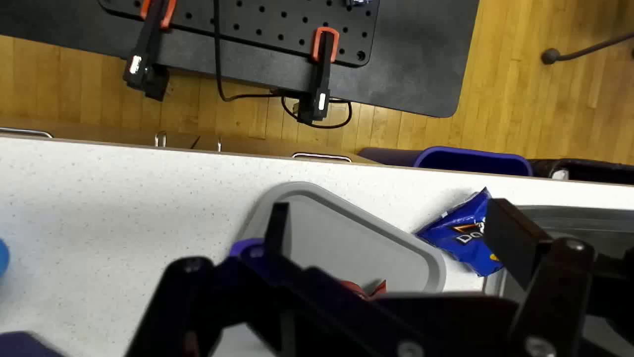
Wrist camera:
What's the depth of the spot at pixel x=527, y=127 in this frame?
158.4 centimetres

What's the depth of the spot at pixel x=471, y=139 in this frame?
152.8 centimetres

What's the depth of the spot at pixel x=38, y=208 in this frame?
39.6 centimetres

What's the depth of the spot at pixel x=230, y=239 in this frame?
45.8 centimetres

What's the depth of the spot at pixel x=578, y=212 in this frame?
60.0 centimetres

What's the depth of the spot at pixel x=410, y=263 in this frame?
53.2 centimetres

